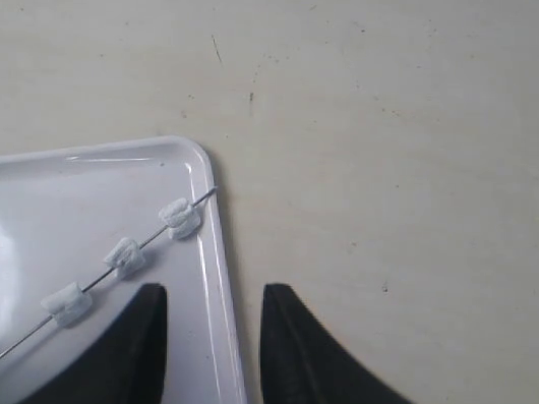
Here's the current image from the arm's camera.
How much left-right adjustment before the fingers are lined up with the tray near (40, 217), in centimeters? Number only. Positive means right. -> -13.3
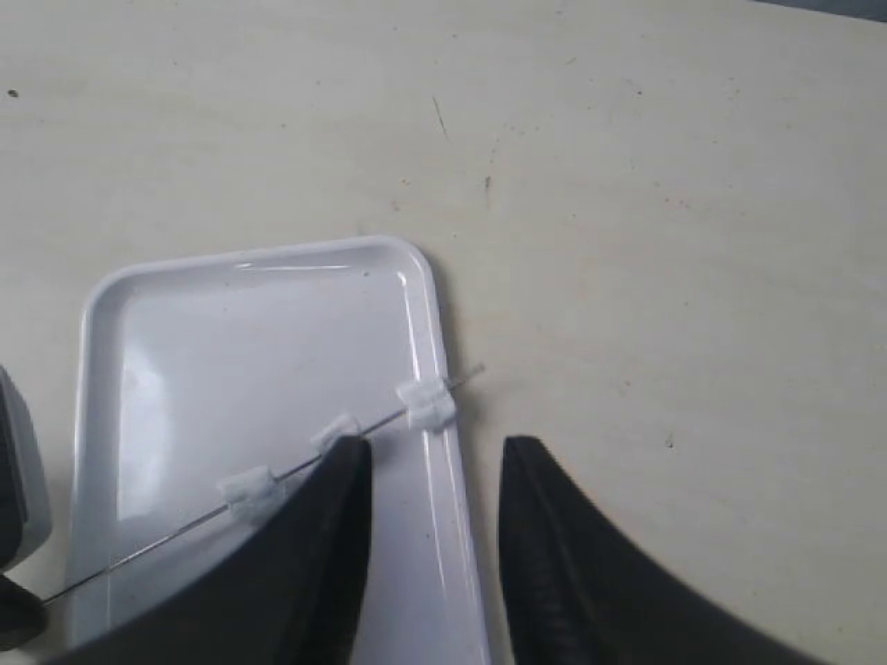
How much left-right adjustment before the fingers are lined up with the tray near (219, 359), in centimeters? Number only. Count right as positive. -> -12.1
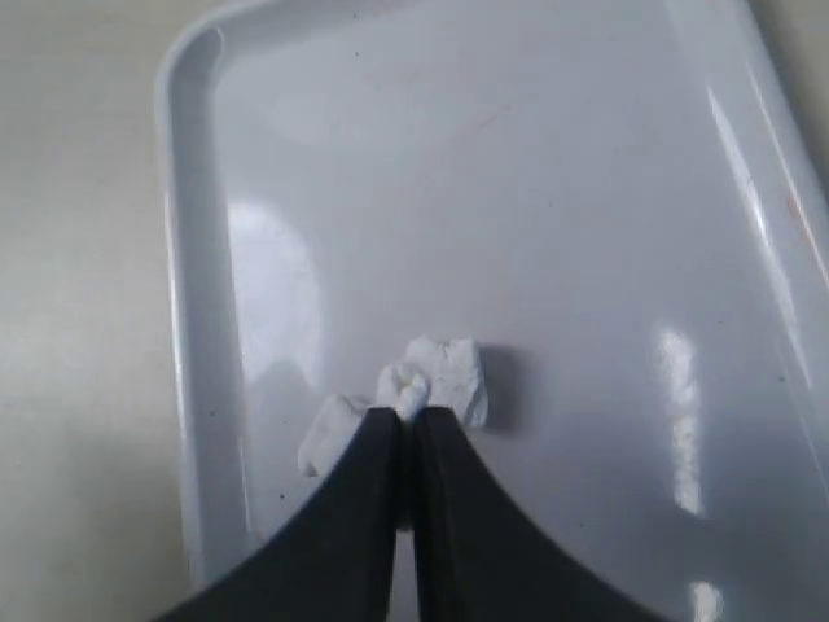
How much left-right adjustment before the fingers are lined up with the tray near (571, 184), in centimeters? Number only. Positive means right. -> 5.1
